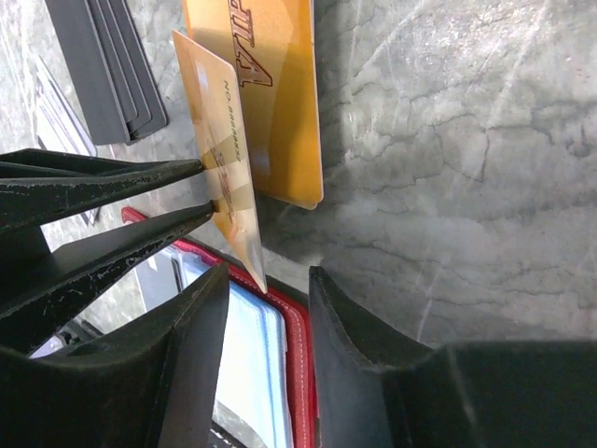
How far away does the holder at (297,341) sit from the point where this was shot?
Roughly 6.6 in from the viewpoint.
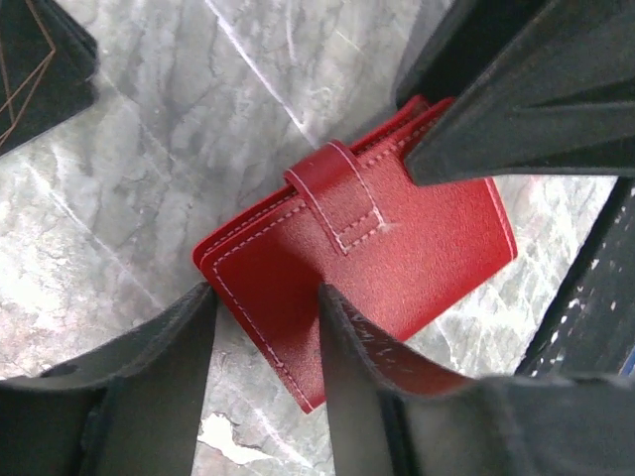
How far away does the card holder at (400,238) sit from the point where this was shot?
Roughly 5.9 in from the viewpoint.
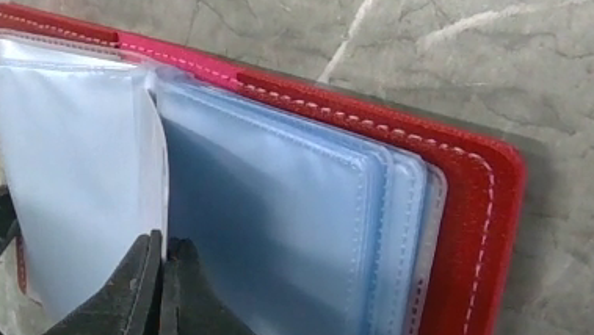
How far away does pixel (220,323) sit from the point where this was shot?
Roughly 3.7 in from the viewpoint.
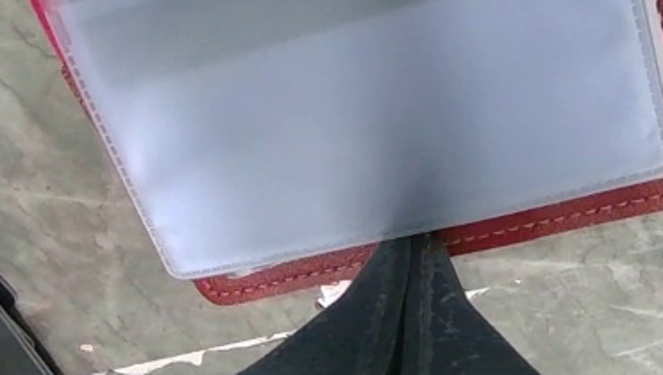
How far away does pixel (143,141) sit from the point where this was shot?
Roughly 5.5 in from the viewpoint.
